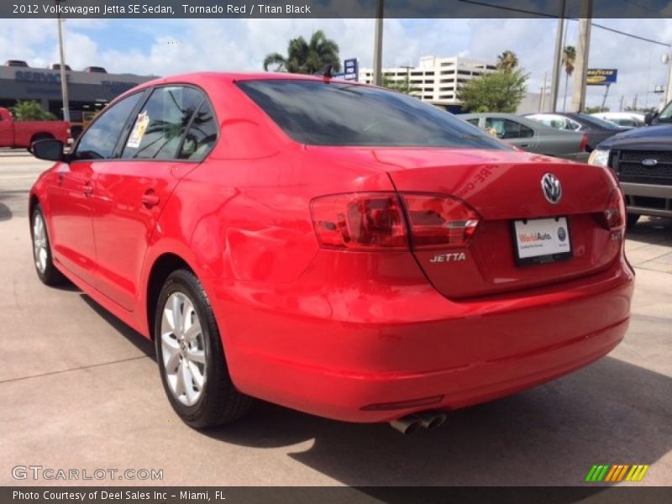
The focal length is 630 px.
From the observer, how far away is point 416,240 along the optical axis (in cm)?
215

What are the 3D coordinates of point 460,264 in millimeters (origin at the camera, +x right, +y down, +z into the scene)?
(444, 43, 2234)

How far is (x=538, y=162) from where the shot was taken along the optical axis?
2.52m

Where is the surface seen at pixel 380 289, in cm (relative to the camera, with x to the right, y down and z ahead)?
(15, 13, 213)

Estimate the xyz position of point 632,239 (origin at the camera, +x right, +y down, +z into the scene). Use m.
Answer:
(3.73, -0.15, 7.89)

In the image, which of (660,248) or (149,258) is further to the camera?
(660,248)

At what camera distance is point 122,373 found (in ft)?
11.6

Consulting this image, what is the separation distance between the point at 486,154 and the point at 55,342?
116 inches

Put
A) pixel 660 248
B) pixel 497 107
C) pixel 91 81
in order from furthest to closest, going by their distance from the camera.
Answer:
pixel 497 107
pixel 91 81
pixel 660 248

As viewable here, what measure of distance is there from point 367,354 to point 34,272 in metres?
4.75

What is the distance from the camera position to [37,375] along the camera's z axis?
137 inches

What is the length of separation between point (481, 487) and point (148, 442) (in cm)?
145

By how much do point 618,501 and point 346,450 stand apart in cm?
111

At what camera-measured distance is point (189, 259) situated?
2.71 meters

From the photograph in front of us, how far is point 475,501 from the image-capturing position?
243 cm

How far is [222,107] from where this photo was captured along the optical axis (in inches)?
115

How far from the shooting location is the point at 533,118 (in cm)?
1403

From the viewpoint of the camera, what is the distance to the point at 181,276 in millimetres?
2787

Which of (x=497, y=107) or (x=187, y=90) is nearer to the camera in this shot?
(x=187, y=90)

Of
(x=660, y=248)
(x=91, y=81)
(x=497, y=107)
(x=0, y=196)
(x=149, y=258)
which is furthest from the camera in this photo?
(x=497, y=107)

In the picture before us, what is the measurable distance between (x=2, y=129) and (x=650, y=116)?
2502cm

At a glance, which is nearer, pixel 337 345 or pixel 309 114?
pixel 337 345

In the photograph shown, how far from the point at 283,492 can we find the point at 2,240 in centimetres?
624
